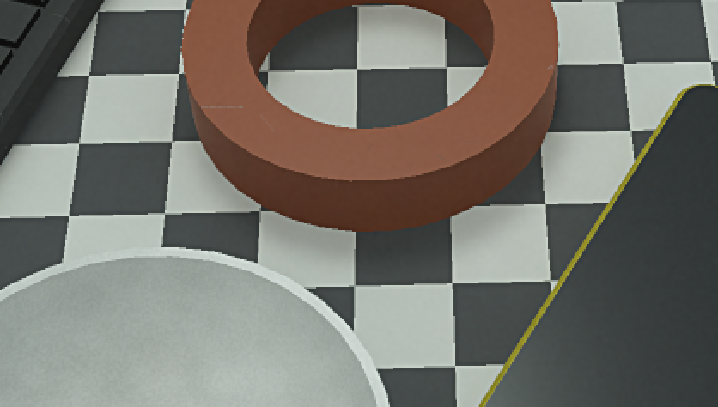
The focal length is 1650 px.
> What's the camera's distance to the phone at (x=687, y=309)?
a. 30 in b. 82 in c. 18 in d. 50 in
c
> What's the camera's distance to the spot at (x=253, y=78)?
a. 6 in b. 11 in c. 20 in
c
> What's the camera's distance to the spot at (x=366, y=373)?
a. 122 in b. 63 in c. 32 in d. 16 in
d
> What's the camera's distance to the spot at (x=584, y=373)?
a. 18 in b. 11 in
a
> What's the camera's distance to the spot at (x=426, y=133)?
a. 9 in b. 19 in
b
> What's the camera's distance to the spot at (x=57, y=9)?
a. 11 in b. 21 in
b
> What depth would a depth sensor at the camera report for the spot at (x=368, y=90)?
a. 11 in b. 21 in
b
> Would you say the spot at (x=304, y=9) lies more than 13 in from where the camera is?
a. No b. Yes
b
